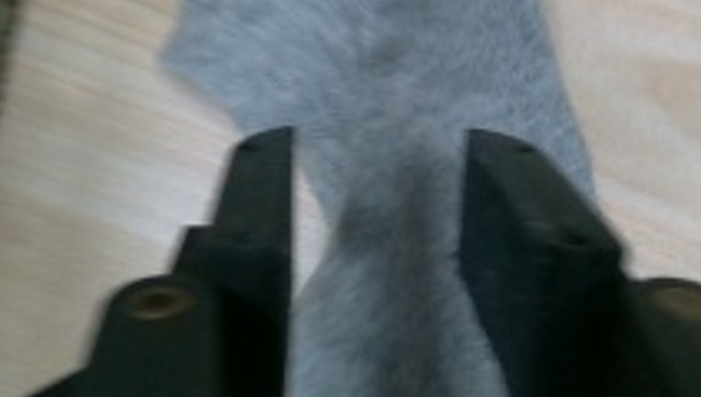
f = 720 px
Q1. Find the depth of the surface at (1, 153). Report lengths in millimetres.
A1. about 155 millimeters

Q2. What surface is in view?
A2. It's a light, wood-grained surface.

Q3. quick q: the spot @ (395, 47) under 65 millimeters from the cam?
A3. no

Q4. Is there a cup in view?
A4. No, there's no cup in view.

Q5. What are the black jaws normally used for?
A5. Gripping and picking up objects

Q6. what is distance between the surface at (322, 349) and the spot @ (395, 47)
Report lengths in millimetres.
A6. about 63 millimeters

